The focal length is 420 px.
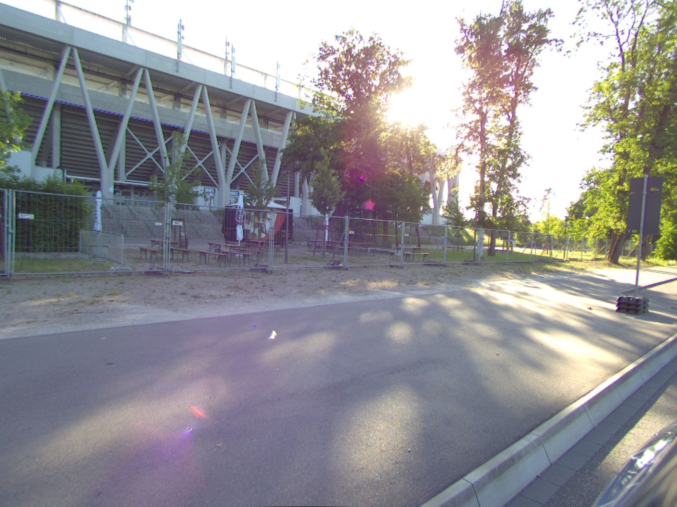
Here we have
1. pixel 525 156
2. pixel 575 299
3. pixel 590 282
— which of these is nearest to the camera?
pixel 575 299

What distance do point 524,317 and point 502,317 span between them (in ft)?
1.67

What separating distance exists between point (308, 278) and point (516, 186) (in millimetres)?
28368

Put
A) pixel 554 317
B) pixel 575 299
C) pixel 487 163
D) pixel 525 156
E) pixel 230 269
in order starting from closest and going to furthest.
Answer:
pixel 554 317, pixel 575 299, pixel 230 269, pixel 525 156, pixel 487 163

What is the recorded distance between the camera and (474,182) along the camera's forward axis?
31832 millimetres

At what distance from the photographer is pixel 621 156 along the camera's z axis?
33763 mm

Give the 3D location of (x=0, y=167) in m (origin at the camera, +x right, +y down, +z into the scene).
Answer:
(-10.02, -2.47, 11.69)

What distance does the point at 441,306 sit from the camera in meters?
8.75

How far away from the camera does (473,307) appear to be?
8.88 metres

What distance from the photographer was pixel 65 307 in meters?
6.37

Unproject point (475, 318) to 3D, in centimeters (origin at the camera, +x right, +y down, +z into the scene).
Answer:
(239, 110, 759)

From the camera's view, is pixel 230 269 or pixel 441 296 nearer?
pixel 441 296

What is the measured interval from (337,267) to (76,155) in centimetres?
6044

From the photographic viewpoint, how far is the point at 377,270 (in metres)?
16.0

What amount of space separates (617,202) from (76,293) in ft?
123

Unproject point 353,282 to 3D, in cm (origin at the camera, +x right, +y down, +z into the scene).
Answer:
(41, 79, 1224)

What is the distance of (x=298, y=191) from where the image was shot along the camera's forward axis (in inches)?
3119

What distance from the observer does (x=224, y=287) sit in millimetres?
9752

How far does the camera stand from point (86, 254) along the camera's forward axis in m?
14.8

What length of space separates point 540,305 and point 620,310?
1.63m

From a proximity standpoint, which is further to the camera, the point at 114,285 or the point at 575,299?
the point at 575,299

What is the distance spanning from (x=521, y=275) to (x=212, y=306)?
14.1 metres

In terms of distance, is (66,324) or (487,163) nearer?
(66,324)
